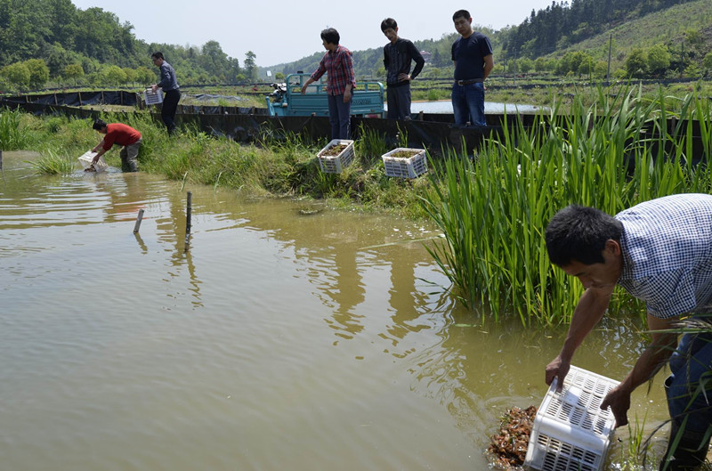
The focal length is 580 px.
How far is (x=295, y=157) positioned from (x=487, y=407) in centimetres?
565

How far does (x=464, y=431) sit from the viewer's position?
2564mm

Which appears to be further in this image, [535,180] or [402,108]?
[402,108]

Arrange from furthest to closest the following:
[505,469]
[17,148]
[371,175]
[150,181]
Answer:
[17,148]
[150,181]
[371,175]
[505,469]

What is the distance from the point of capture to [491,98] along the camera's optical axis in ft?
177

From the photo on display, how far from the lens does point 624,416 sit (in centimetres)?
205

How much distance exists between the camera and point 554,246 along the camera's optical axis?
1738mm

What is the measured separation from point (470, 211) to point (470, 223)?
8cm

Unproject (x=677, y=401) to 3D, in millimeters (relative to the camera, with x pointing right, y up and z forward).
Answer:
(1034, -535, 1877)

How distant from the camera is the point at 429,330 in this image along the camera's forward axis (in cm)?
357

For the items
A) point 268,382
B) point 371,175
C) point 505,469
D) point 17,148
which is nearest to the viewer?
point 505,469

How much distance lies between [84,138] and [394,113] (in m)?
8.26

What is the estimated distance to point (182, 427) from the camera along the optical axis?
105 inches

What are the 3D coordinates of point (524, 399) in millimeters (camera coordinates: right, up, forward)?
(803, -780, 2781)

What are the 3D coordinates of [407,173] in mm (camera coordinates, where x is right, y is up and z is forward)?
(576, 701, 6566)

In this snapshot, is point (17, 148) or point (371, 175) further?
point (17, 148)

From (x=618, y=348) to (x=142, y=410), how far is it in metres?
2.46

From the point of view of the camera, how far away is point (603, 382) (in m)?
2.33

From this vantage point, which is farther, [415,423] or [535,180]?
[535,180]

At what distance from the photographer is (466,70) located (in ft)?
21.4

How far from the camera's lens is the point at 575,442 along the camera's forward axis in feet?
6.73

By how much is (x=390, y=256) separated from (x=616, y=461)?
2.97 metres

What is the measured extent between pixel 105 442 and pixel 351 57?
18.8ft
